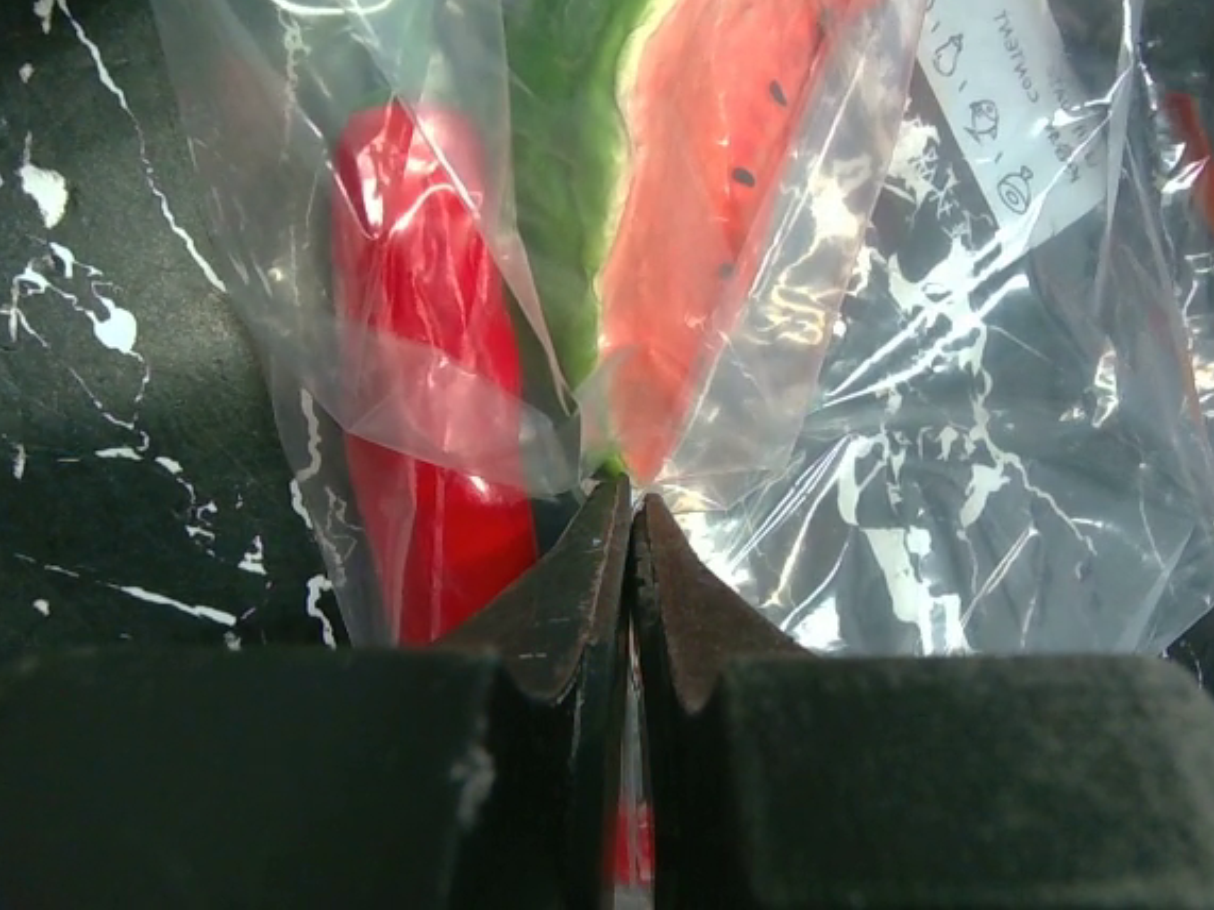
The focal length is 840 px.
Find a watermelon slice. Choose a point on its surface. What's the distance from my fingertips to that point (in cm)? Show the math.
Where the fingertips would meet: pixel (629, 511), depth: about 14.9 cm
Watermelon slice: pixel (670, 37), depth: about 16.0 cm
Forward = object depth - fingertip depth = 16.0 - 14.9 = 1.1 cm
Right of the fingertips: about 0.8 cm
Down from the fingertips: about -9.0 cm
Distance = sqrt(forward^2 + right^2 + down^2) = sqrt(1.1^2 + 0.8^2 + (-9.0)^2) = 9.1 cm
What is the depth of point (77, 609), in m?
0.125
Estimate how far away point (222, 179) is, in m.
0.133
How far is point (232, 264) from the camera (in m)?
0.134
